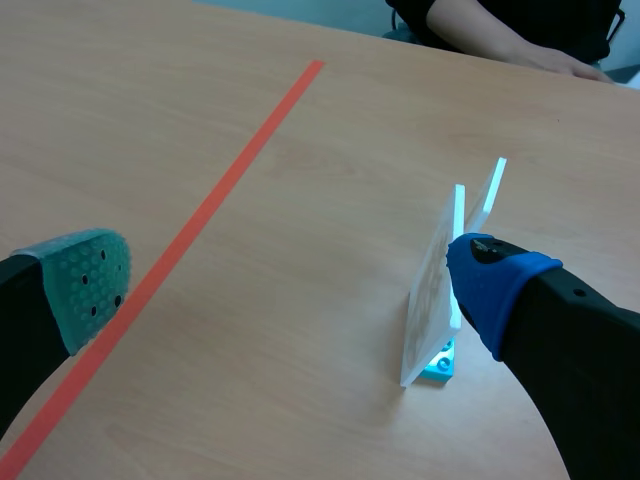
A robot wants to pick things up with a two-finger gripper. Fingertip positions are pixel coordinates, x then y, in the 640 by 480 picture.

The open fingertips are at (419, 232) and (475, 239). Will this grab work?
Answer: Yes

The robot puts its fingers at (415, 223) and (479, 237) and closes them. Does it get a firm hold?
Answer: Yes

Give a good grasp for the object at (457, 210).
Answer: [[424, 231], [470, 238]]

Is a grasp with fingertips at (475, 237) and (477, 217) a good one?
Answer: No

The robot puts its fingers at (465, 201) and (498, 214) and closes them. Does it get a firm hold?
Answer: Yes

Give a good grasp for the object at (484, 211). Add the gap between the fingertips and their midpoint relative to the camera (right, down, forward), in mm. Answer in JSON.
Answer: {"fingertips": [[462, 201], [500, 214]], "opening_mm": 30, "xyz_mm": [125, -24, 313]}

